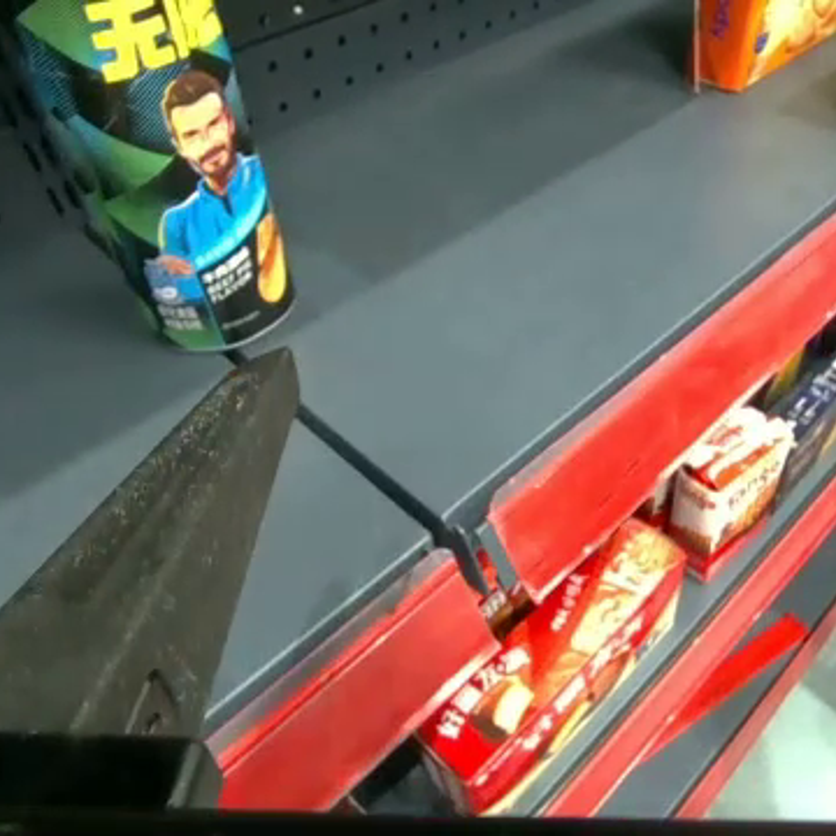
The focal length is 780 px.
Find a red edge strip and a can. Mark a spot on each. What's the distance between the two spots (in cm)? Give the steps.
Red edge strip: pixel (321, 741), depth ≈ 23.8 cm
Can: pixel (131, 68), depth ≈ 24.7 cm
Offset in the image plane ≈ 21.9 cm
Depth offset = 24.7 − 23.8 = 0.9 cm
Distance = √(offset in the image plane² + depth offset²) = √(21.9² + 0.9²) = 21.9 cm
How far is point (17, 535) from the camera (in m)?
0.270
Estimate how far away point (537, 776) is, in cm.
60.7
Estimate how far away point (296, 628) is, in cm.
24.2
